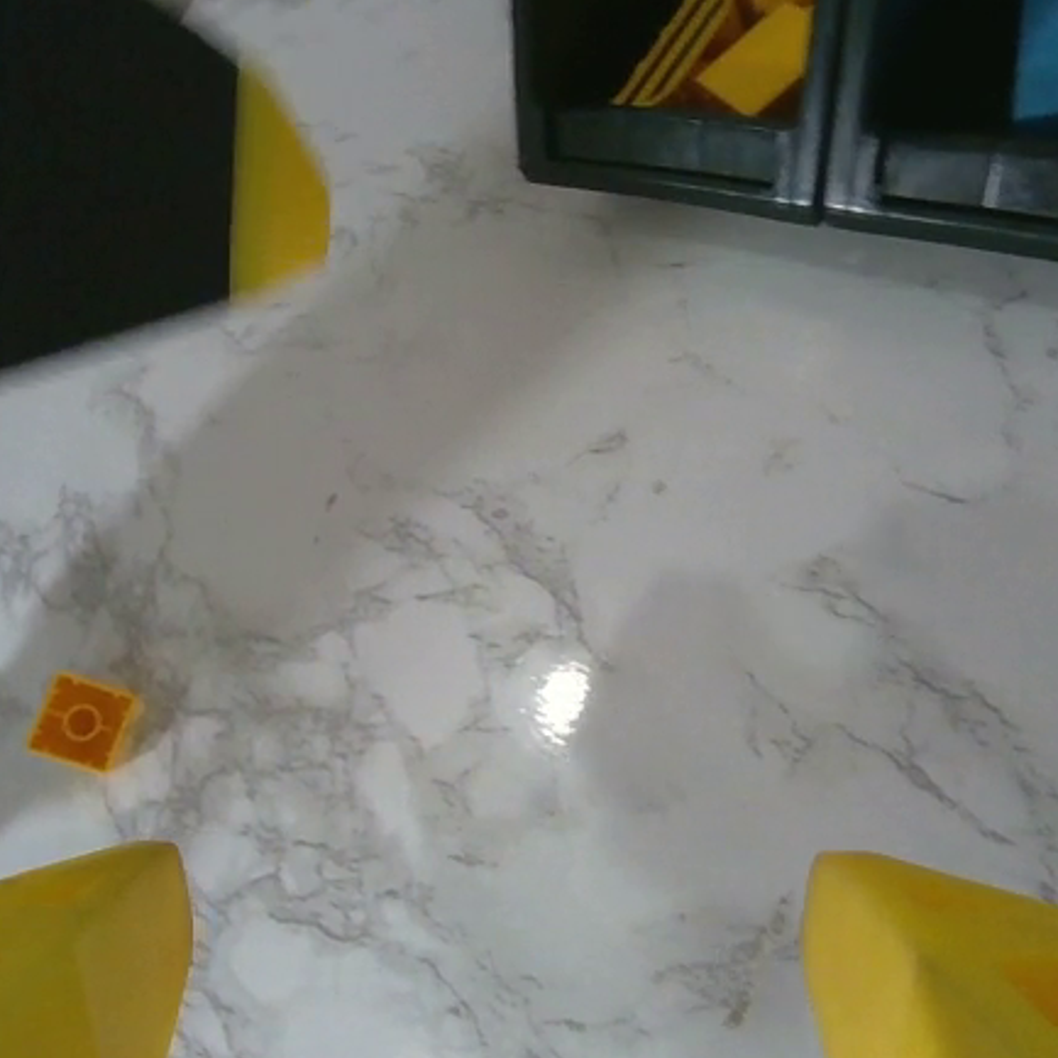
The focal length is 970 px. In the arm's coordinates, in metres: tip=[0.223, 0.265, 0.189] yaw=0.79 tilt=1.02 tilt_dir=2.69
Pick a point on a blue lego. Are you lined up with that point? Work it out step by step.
Blue lego: at (1054, 52)
Where the gripper would land if lowered vertically: (846, 993)
Gap right in the picture ≈ 0.102 m
Gap up in the picture ≈ 0.225 m
Picture right, in the arm's axes = (cos(yaw), sin(yaw)) = (cos(0.79), sin(0.79)) = (0.704, 0.710)
Picture up, in the arm's axes = (-sin(yaw), cos(yaw)) = (-0.710, 0.704)
Move = gap right * picture right + gap up * picture up = 0.102 * (0.704, 0.710) + 0.225 * (-0.710, 0.704) = (-0.088, 0.231) m
Target = tip + move = (0.223, 0.265) + (-0.088, 0.231) = (0.135, 0.496) m
Length of the move = sqrt((-0.088)^2 + 0.231^2) = 0.247 m
Lined up (within 0.02 m)? 0.247 >= 0.02, so no
